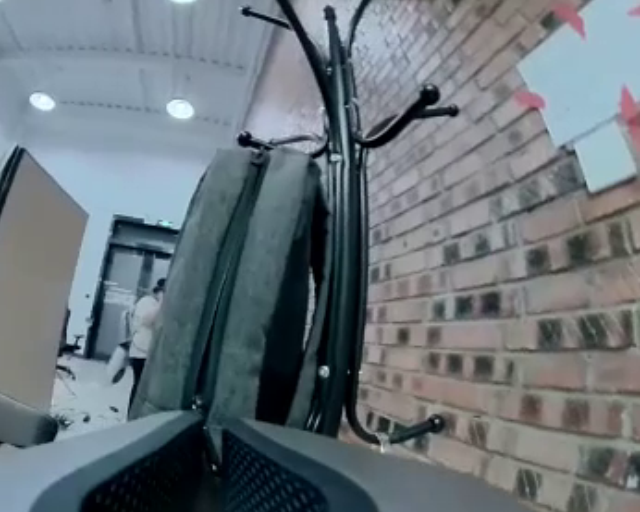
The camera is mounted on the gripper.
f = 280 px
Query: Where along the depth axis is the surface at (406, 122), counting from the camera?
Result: Roughly 30.1 cm.
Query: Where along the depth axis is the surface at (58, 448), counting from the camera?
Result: Roughly 4.5 cm.
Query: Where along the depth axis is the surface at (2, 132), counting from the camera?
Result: Roughly 233.6 cm.
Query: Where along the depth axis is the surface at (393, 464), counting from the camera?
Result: Roughly 7.3 cm.
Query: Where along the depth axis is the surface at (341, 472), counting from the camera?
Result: Roughly 6.8 cm.
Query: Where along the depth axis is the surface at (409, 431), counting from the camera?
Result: Roughly 31.1 cm.
